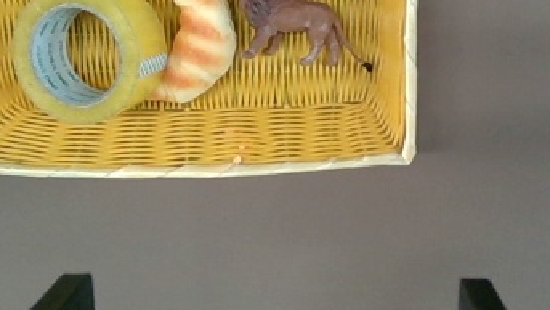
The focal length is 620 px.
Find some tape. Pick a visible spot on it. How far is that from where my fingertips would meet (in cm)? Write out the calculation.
Where the fingertips would meet: at (282, 293), depth ≈ 16.4 cm
Tape: at (53, 84), depth ≈ 50.3 cm
Ahead = object depth - fingertip depth = 50.3 - 16.4 = 33.9 cm
Right of the fingertips ≈ -20.8 cm
Down from the fingertips ≈ -4.6 cm
Distance = √(ahead² + right² + down²) = √(33.9² + (-20.8)² + (-4.6)²) = 40.0 cm
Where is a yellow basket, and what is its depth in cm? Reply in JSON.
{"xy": [278, 116], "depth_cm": 55.5}
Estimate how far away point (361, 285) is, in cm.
61.6
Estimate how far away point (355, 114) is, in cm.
55.3
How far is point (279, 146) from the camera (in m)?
0.530
